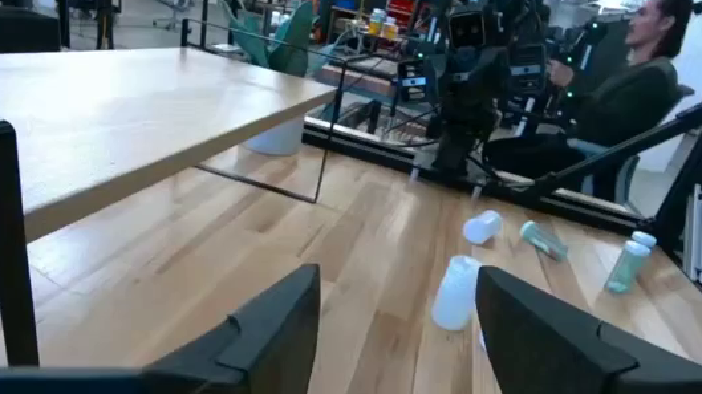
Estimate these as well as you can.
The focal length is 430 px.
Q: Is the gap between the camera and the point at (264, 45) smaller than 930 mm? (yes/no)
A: Yes
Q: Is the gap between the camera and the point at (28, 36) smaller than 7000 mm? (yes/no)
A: Yes
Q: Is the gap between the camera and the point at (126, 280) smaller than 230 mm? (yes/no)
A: No
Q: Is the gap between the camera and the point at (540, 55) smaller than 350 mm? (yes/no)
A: No
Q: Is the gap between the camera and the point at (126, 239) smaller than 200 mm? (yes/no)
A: No
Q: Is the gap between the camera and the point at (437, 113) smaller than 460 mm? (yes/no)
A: No
